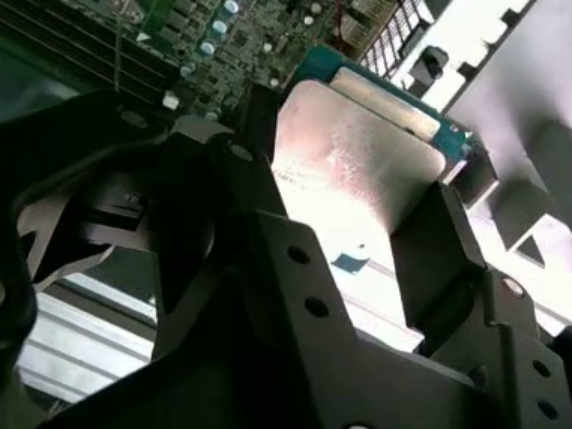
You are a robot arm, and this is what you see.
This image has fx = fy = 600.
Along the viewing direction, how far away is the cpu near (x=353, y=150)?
approx. 5.8 in
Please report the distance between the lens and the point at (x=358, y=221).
approx. 6.2 in
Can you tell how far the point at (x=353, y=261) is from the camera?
approx. 6.6 in
